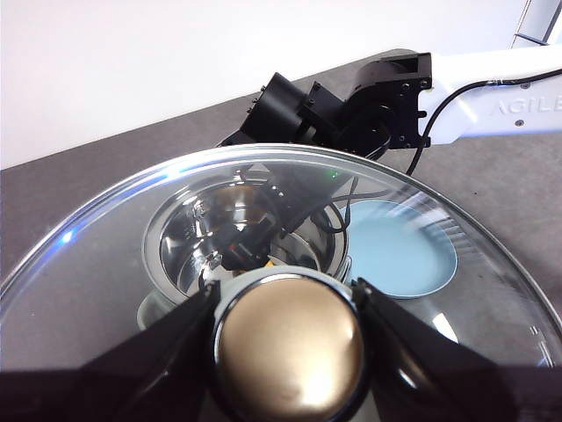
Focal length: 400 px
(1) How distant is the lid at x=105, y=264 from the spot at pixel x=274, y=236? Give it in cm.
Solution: 8.8 cm
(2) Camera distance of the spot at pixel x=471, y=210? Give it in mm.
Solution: 697 mm
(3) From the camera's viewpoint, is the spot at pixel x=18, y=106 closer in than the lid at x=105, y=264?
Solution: No
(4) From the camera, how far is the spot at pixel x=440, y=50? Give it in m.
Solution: 1.313 m
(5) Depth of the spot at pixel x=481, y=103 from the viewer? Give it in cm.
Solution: 33.2 cm
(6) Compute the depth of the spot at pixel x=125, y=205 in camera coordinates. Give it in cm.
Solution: 18.3 cm
